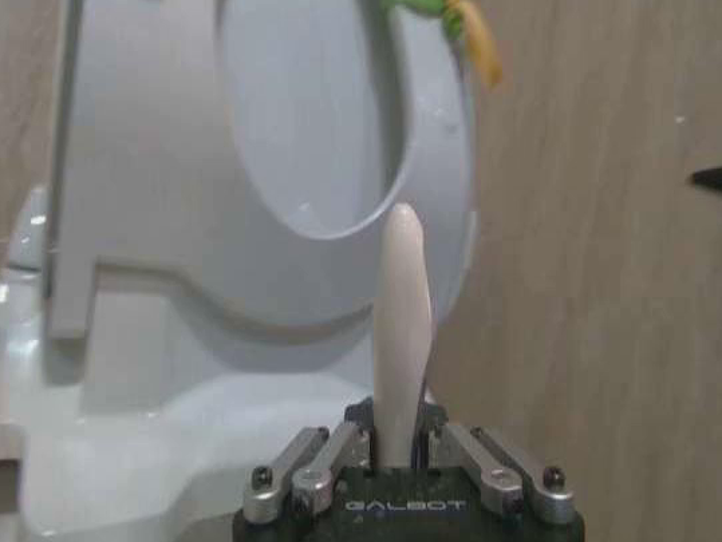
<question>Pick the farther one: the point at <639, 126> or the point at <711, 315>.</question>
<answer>The point at <639, 126></answer>
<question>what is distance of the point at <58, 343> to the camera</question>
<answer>32.7 centimeters</answer>
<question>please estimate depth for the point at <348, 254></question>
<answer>40.8 centimeters</answer>
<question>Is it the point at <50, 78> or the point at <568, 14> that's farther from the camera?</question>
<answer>The point at <568, 14></answer>
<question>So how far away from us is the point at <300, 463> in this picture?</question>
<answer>13.6 centimeters</answer>
